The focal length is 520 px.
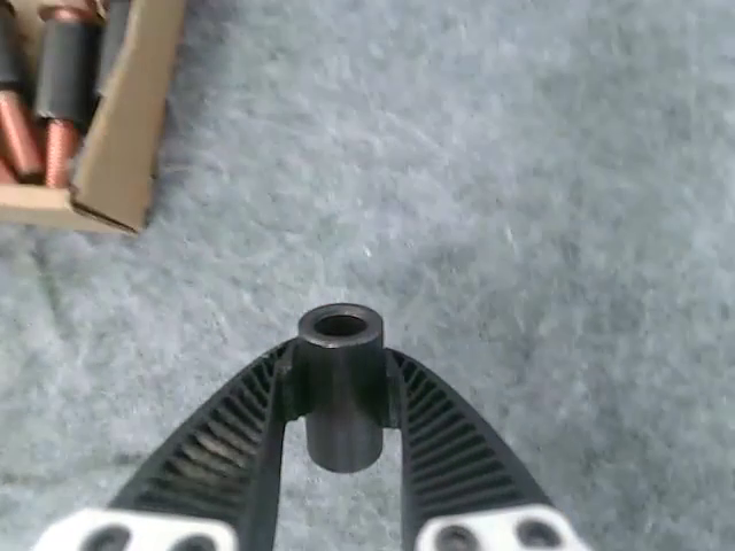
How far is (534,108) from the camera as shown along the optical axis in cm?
18.7

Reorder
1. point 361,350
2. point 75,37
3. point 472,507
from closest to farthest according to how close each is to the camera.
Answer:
point 472,507 → point 361,350 → point 75,37

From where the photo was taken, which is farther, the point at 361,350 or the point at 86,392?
the point at 86,392

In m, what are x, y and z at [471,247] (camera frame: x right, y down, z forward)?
(0.032, -0.010, 0.180)

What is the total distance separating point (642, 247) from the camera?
0.178 meters

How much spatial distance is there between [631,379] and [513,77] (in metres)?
0.113

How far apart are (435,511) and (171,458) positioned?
0.148 feet

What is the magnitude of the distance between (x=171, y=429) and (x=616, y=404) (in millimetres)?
147

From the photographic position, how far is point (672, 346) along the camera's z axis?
0.564 ft

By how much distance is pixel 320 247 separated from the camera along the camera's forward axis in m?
0.182

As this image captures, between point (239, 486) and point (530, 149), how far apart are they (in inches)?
5.87

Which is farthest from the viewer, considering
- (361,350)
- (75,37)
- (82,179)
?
(75,37)

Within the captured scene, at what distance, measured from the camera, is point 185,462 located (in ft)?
0.291

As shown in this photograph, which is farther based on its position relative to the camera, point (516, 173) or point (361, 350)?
point (516, 173)

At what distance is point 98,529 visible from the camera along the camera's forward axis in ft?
0.240

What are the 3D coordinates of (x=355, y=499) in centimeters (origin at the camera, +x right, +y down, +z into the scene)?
(-0.8, 7.2, 16.7)

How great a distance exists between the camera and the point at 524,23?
0.193 metres

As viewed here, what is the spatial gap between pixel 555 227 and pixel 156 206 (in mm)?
141

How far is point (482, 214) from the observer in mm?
182

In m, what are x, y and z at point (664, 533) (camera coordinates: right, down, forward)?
(0.089, 0.080, 0.162)

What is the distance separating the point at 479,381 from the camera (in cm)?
17.3

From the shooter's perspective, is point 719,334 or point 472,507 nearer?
point 472,507

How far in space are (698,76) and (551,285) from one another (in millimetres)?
95
